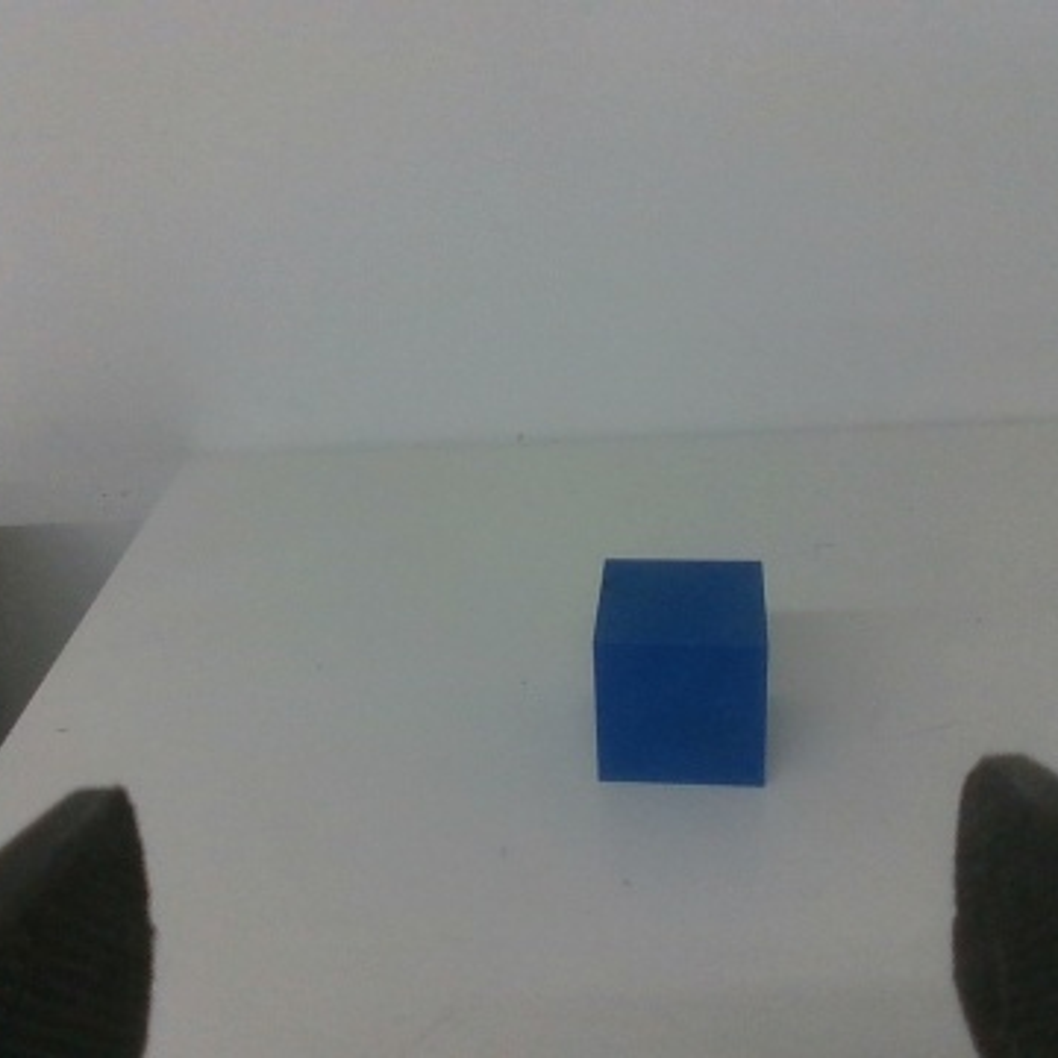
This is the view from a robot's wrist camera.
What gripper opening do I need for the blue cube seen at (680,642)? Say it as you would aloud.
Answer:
five centimetres
